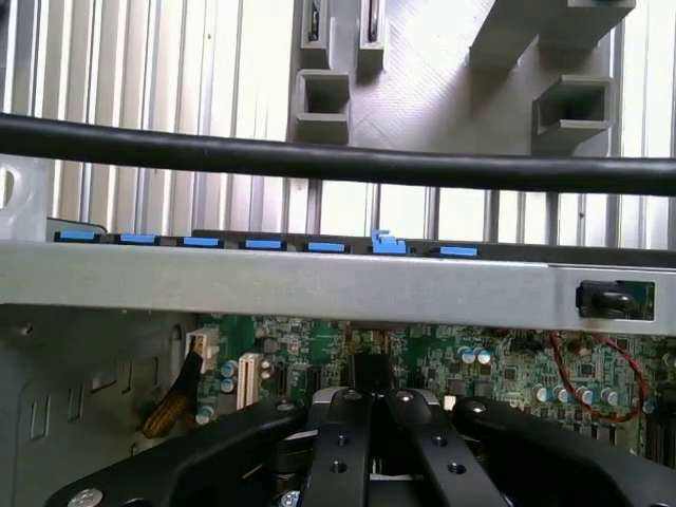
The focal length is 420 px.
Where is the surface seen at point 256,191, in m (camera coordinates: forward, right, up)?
(0.282, -0.055, 0.045)

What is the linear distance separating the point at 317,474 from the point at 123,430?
0.16 meters

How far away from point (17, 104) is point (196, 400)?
0.792 feet

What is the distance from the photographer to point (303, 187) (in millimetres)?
281

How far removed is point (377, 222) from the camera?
279mm

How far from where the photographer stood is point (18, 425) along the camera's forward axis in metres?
0.13

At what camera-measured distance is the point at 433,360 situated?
0.837 ft

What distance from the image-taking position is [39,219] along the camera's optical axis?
145mm

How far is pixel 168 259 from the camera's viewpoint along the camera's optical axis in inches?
4.25

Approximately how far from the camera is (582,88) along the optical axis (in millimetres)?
235

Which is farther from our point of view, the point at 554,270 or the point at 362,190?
the point at 362,190

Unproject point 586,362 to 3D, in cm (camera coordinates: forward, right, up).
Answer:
(25.0, 15.2, -6.4)

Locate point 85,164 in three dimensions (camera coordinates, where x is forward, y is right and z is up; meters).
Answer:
(0.285, -0.174, 0.065)

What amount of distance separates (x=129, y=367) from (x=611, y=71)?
34.3cm

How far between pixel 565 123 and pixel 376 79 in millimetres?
118

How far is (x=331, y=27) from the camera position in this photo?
0.27 m

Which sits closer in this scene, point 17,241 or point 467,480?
point 467,480

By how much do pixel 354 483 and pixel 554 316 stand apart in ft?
0.22

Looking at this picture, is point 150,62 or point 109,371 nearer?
point 109,371

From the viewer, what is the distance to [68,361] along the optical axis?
6.07 inches

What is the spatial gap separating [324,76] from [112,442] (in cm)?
21.8

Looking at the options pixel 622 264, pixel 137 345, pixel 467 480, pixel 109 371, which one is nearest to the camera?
pixel 467 480

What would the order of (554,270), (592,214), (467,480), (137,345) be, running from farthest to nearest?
(592,214) > (137,345) > (554,270) > (467,480)
